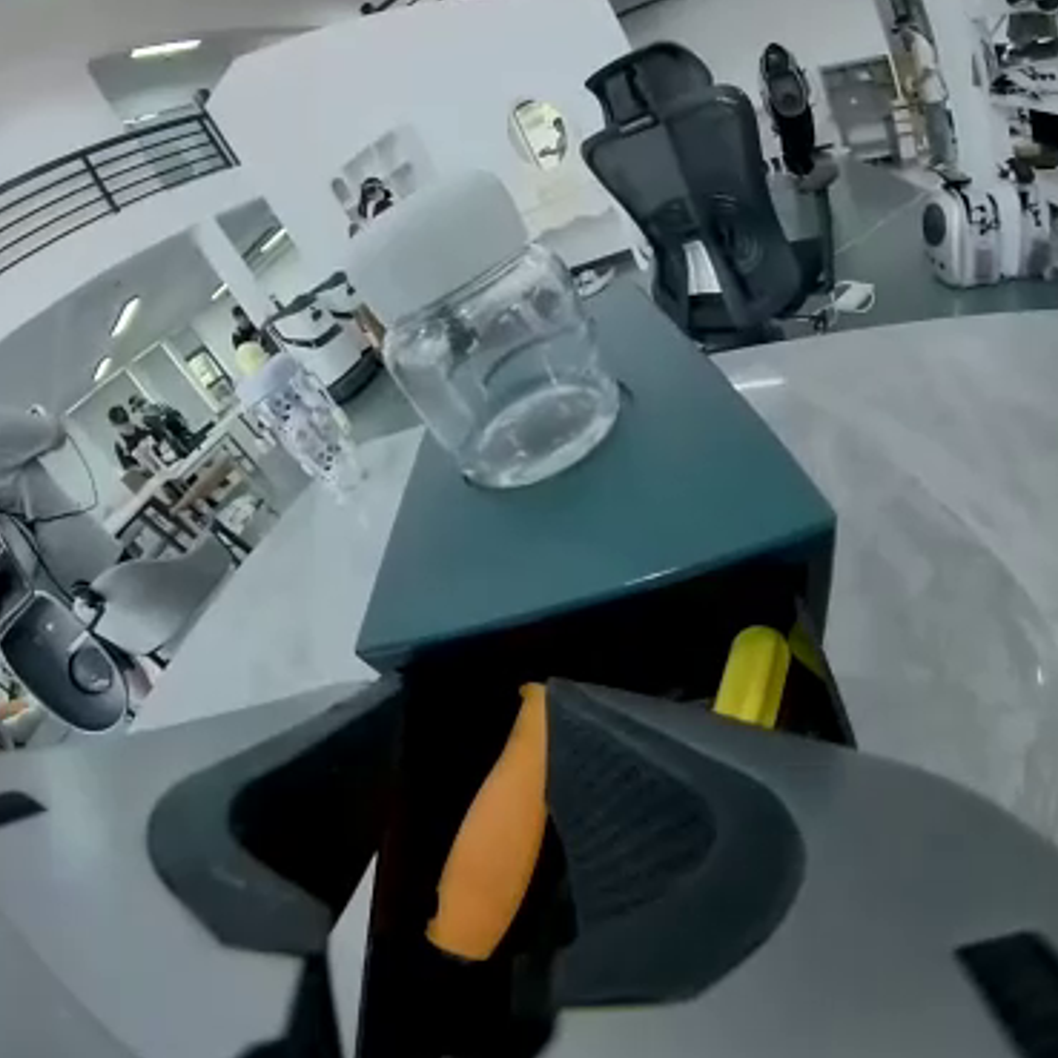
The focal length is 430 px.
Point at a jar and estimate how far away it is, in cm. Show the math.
Position in the image: (494, 354)
Edge pixels: (416, 197), (554, 474)
Span in the image = √((554 - 416)² + (474 - 197)²) = 309 px
Physical span ≈ 10.5 cm
Distance = focal length × physical span / span in the image = 430 × 10.5 / 309 = 14.6 cm
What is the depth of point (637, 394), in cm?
17.0
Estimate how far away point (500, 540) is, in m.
0.15
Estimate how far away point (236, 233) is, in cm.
415.5
